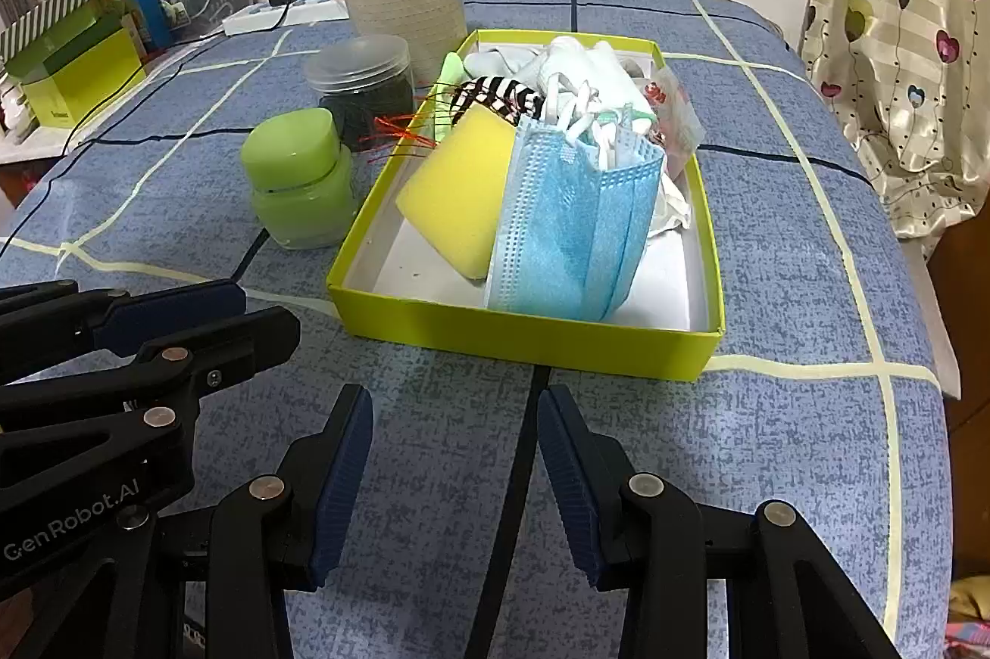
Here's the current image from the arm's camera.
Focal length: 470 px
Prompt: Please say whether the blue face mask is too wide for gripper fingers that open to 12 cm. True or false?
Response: false

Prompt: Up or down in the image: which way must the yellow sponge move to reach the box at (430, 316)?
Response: down

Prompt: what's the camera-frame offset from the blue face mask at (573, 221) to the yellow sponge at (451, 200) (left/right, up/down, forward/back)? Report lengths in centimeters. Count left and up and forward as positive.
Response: (+3.8, +1.4, +4.6)

